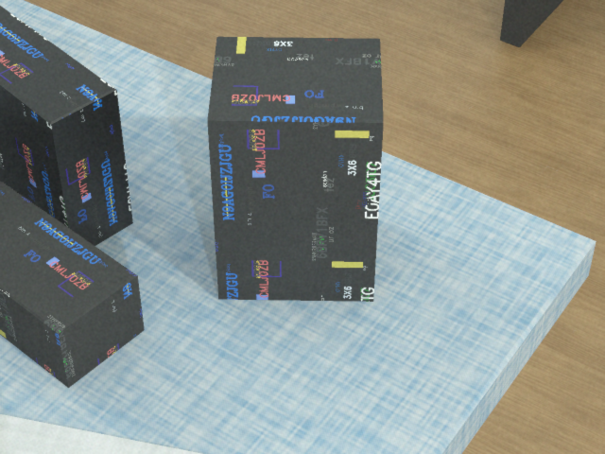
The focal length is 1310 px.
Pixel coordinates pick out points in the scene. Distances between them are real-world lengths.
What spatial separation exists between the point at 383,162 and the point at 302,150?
5.80 inches

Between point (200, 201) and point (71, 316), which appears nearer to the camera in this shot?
point (71, 316)

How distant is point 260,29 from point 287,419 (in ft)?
4.979

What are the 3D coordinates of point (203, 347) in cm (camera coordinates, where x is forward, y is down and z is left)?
(61.2, 5.6, 4.6)

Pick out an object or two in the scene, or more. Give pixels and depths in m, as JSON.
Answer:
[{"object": "box", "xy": [296, 166], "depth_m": 0.574}]

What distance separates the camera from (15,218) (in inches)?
24.39

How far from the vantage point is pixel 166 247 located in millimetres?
661

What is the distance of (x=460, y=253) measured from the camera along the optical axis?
2.158 feet

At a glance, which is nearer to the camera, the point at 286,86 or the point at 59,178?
the point at 286,86

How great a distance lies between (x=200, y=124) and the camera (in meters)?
0.732

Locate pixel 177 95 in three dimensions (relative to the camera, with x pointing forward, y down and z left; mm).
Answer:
(751, -76, 72)

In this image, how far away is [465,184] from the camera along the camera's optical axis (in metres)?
1.782

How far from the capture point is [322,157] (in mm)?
570

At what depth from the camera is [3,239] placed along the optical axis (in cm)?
60.9

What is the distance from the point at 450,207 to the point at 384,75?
1.298 m

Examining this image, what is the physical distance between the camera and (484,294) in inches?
25.08

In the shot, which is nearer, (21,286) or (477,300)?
(21,286)

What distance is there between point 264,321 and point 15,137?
150mm
